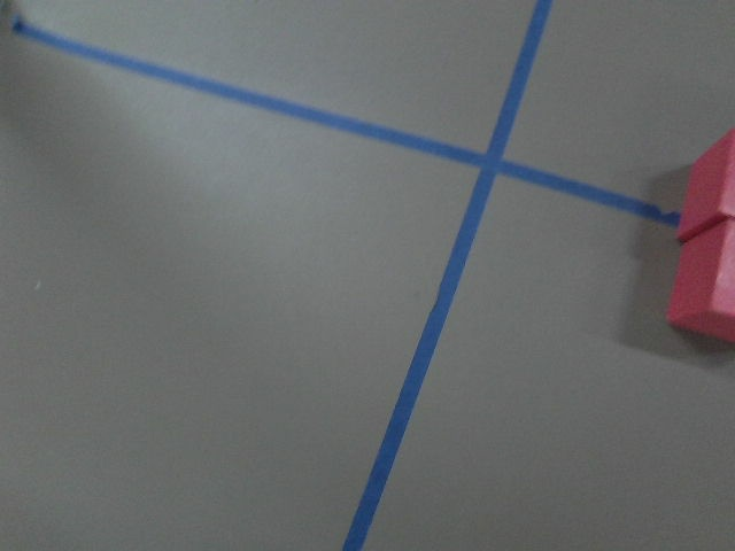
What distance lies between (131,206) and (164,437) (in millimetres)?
150

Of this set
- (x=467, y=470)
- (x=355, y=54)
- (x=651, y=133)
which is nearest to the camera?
(x=467, y=470)

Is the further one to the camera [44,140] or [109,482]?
[44,140]

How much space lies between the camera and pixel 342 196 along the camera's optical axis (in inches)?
13.27

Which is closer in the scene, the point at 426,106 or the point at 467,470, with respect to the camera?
the point at 467,470

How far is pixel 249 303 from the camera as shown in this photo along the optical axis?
1.081 ft

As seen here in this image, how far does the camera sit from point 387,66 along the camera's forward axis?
0.35 metres

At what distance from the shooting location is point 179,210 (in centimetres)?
34.6

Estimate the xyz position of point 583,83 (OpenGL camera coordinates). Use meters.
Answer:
(0.137, 0.123, -0.337)

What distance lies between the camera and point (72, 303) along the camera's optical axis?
34.1 cm

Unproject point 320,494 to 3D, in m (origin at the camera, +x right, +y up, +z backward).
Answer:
(-0.027, -0.124, -0.304)

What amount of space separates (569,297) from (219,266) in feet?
0.70

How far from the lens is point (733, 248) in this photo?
10.29 inches

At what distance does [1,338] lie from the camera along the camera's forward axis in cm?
34.1

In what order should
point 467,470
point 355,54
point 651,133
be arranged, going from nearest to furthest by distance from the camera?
point 467,470
point 651,133
point 355,54

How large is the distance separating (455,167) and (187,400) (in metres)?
0.22

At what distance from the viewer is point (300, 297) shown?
0.33 m

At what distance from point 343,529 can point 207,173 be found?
0.768 ft

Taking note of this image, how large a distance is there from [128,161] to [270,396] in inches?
7.29

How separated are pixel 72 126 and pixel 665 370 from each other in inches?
16.02

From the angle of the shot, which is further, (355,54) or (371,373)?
(355,54)

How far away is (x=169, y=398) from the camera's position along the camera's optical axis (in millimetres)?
323

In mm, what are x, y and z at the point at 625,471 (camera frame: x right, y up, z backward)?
(141, -106, -291)
